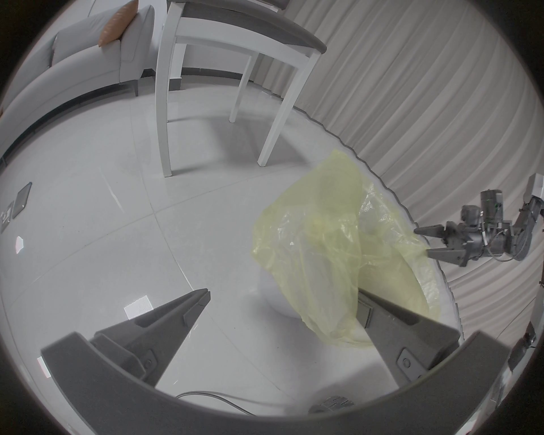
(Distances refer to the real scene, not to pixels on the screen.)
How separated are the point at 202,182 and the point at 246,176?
0.489ft

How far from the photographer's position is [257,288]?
1.021 feet

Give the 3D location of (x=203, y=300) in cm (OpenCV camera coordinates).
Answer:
(-3.9, 4.7, 7.3)

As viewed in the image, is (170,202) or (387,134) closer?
(170,202)

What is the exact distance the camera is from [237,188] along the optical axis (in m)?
0.445

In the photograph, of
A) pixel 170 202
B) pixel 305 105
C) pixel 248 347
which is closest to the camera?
pixel 248 347

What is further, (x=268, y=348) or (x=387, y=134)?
(x=387, y=134)

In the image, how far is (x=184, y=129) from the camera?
1.675 ft

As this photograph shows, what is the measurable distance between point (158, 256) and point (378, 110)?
5.437ft

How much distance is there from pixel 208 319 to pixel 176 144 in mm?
563

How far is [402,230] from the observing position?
20.8 centimetres

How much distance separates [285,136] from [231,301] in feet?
2.873

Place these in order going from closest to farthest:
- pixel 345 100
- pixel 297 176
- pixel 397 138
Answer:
pixel 297 176 → pixel 397 138 → pixel 345 100

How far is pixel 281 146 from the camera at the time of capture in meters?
0.710

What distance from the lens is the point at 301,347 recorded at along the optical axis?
26.4cm

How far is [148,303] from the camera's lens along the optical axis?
20.5cm

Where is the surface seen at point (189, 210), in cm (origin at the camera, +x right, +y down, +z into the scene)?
(-21.0, -2.0, 34.4)

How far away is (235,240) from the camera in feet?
1.162

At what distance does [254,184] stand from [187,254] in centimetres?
30.3

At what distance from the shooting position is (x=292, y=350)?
25.5 centimetres

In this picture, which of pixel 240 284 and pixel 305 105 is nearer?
pixel 240 284

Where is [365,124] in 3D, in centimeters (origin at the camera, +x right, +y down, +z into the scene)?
(83.6, -84.1, 101.8)

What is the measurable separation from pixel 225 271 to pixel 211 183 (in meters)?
0.260
